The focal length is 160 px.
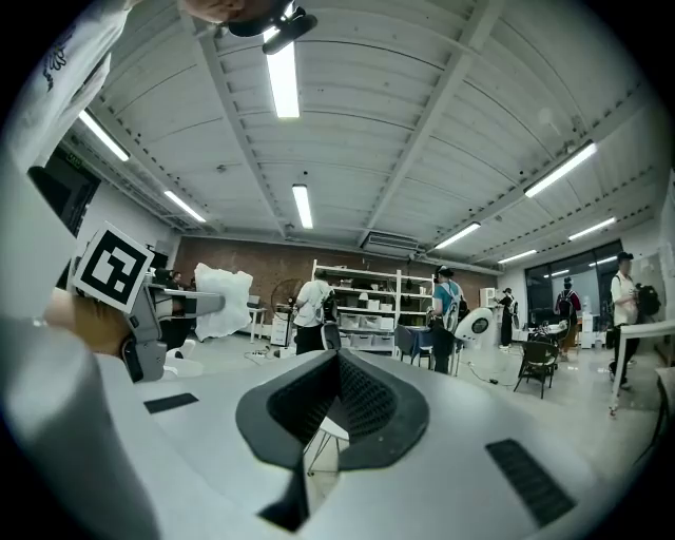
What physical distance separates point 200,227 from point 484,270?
892.2cm

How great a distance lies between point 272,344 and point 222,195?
323.3 cm

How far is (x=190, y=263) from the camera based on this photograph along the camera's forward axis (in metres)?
3.645

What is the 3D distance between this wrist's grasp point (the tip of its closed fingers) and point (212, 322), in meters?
0.200

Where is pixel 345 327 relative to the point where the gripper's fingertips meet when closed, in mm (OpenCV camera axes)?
(144, 1089, 3059)

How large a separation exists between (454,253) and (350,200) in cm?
371.4

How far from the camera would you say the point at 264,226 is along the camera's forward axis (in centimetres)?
381.8

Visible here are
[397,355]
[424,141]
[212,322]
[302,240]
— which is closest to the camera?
[212,322]

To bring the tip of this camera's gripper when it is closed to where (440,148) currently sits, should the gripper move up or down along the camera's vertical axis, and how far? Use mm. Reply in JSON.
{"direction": "up", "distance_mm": 1497}

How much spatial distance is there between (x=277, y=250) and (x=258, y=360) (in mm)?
2683

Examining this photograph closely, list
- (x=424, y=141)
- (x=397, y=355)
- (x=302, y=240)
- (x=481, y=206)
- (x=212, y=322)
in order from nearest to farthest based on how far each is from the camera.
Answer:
1. (x=212, y=322)
2. (x=424, y=141)
3. (x=481, y=206)
4. (x=397, y=355)
5. (x=302, y=240)

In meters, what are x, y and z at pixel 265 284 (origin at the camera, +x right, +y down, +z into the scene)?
(-1.828, 0.306, 3.749)

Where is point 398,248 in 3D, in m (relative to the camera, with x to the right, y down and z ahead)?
(1.412, -0.561, 3.632)

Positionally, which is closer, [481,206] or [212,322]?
[212,322]

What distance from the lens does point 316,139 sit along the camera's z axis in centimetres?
154.5

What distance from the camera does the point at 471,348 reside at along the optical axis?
3.352 metres

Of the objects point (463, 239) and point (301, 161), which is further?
point (463, 239)

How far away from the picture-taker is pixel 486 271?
4.202 meters

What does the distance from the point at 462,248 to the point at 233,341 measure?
6.133 m

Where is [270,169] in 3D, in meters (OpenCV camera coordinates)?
(-1.013, -1.528, 2.021)

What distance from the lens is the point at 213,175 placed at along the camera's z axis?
6.671 ft

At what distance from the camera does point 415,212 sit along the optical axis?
2749 mm

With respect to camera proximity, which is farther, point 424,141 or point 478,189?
point 478,189

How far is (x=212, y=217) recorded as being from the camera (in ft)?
11.271

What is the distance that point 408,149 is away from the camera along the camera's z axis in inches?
55.46

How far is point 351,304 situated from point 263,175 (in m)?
2.898

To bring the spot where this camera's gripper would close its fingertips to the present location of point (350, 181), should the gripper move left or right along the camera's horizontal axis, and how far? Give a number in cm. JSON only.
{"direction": "right", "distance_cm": 18.8}
